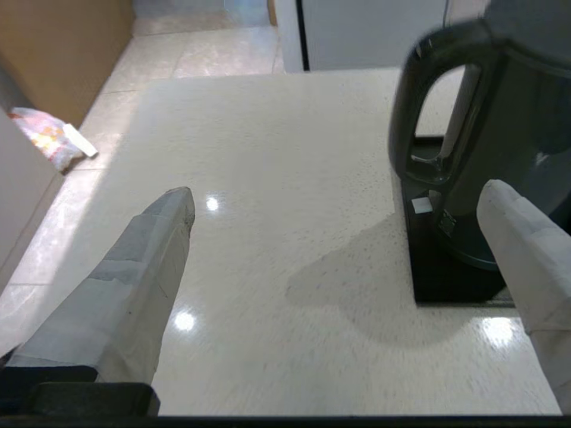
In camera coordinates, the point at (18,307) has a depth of 149.8 centimetres.
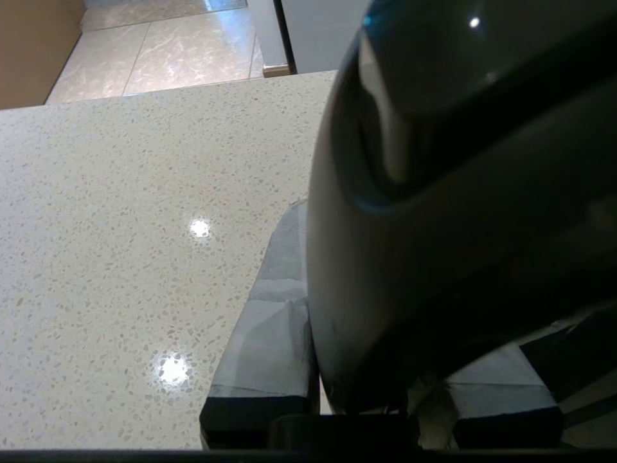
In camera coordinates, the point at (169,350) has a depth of 28.0 centimetres.
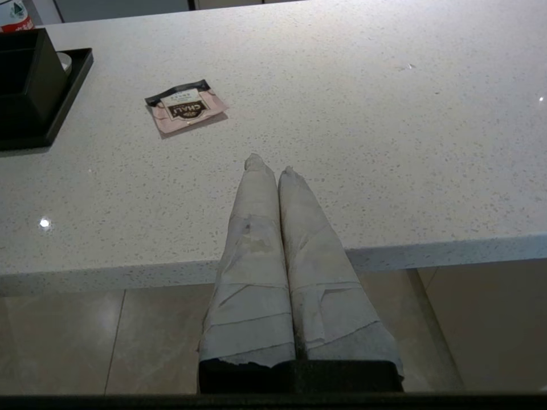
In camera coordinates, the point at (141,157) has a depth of 41.9 centimetres.
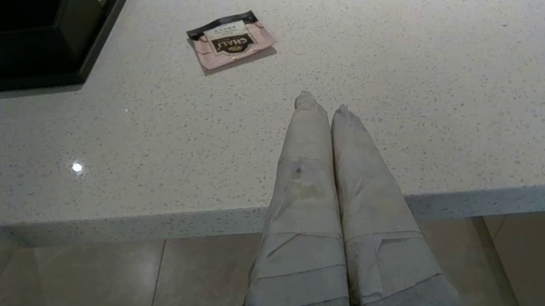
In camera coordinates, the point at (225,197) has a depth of 34.0 centimetres.
